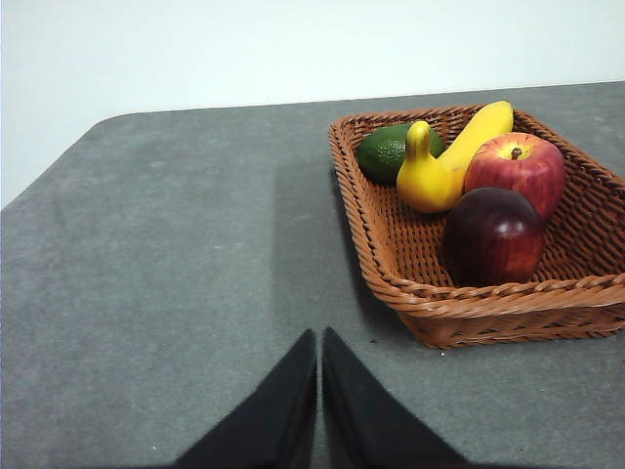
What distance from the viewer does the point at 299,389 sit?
3.47 inches

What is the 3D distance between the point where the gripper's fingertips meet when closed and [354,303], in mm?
186

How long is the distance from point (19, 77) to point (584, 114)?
0.798 m

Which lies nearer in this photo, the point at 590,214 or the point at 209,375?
the point at 209,375

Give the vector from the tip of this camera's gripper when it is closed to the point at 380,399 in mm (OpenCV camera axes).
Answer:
(10, 2, -39)

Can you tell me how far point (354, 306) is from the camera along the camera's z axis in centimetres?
30.5

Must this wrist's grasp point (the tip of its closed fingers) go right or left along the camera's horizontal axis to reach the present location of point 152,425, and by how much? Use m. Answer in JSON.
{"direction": "left", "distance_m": 0.089}

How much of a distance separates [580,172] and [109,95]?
63.2 cm

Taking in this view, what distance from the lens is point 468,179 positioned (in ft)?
1.124

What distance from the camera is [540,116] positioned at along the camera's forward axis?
0.603 metres

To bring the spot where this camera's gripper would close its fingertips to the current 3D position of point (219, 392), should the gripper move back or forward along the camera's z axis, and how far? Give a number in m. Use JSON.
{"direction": "forward", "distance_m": 0.127}

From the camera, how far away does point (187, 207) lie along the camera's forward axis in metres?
0.431

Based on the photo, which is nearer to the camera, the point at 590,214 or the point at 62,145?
the point at 590,214

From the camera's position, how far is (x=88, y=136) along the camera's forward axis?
619 mm

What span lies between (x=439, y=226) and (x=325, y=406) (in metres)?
0.273

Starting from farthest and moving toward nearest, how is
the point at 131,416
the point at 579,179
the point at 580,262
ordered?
the point at 579,179 > the point at 580,262 > the point at 131,416

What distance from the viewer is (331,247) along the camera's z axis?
0.364m

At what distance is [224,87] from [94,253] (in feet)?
1.285

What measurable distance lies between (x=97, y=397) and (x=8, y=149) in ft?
2.030

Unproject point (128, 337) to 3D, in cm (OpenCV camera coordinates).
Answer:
(-12.4, 6.6, 28.8)

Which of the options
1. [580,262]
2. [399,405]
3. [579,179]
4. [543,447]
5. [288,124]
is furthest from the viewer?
[288,124]

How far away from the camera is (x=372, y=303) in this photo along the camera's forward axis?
306 millimetres

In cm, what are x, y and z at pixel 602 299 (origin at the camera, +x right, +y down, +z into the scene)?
(13.7, 3.1, 21.6)

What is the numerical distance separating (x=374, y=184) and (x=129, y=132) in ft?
1.271

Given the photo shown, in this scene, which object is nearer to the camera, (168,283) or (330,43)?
(168,283)

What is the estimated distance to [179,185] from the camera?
47.1 cm

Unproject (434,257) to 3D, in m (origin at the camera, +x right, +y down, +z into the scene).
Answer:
(0.085, 0.017, 0.332)
